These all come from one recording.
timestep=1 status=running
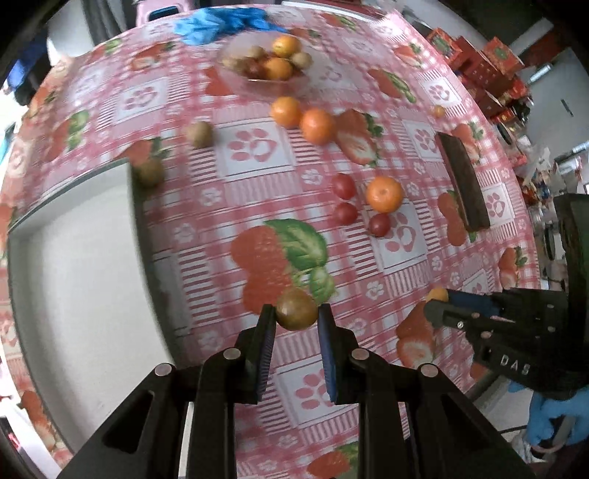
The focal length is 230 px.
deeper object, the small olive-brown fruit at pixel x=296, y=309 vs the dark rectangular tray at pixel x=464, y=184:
The dark rectangular tray
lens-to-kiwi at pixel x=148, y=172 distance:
17.0 centimetres
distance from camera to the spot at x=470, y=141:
30.7 centimetres
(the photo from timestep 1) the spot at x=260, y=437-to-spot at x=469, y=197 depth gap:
11.7 centimetres
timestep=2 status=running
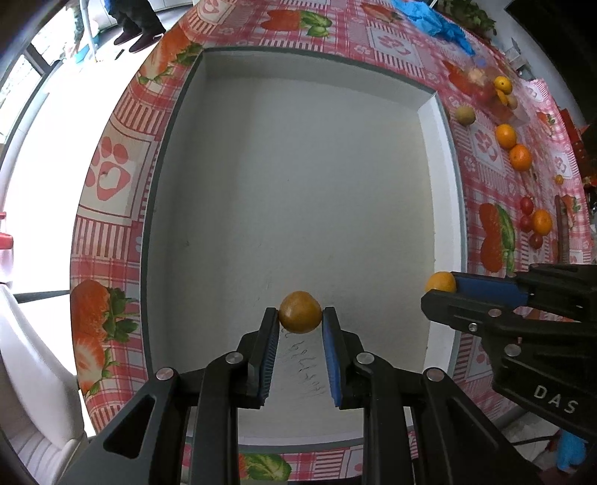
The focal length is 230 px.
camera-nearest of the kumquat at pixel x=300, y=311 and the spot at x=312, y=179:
The kumquat at pixel x=300, y=311
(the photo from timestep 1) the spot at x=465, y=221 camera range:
26.4 centimetres
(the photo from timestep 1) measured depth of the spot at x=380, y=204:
20.8 centimetres
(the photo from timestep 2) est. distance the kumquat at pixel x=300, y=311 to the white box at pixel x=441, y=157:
17.3 centimetres
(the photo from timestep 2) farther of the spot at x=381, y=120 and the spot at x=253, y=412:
The spot at x=381, y=120
